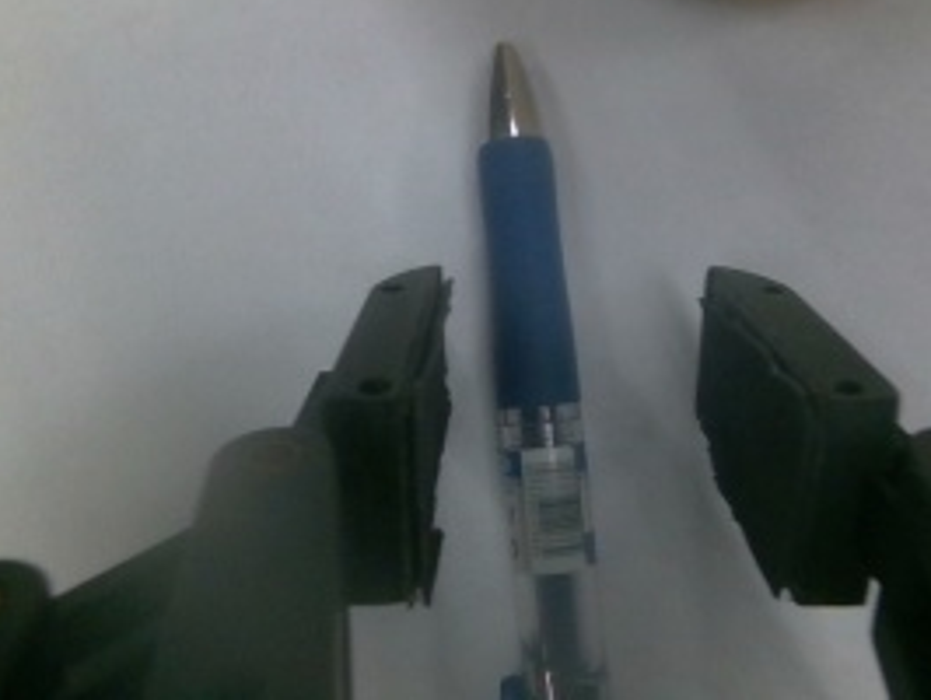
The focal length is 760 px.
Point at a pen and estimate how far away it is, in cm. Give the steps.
Location: (540, 432)
Opposite edges: (495, 377), (575, 370)
Span in the image = √((575 - 495)² + (377 - 370)²) = 80 px
True span ≈ 1.1 cm
Distance = focal length × true span / span in the image = 760 × 1.1 / 80 = 10.5 cm
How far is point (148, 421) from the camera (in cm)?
11.2
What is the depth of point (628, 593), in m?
0.11
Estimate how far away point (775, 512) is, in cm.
7.6
